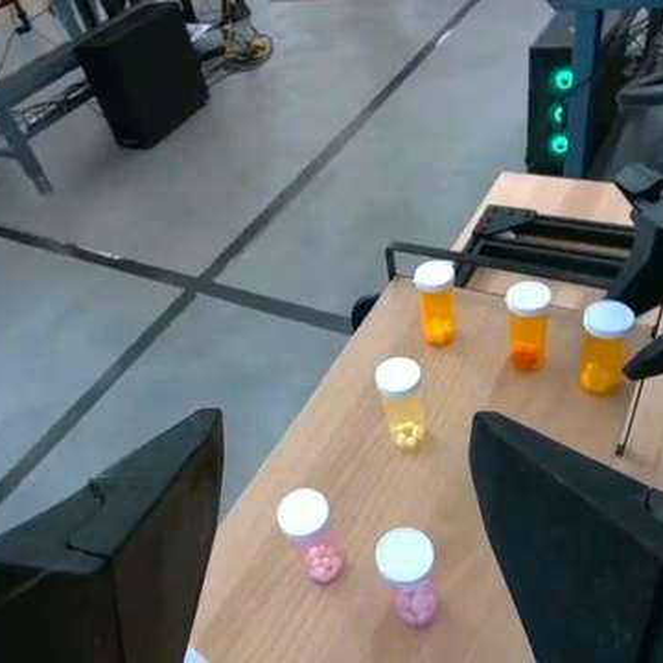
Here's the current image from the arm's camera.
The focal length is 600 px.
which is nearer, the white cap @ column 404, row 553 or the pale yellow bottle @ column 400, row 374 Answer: The nearer one is the white cap.
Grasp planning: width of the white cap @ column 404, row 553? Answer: It measures about 2.6 cm.
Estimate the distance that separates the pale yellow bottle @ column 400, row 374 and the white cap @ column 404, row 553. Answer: Roughly 11.1 cm in a straight line.
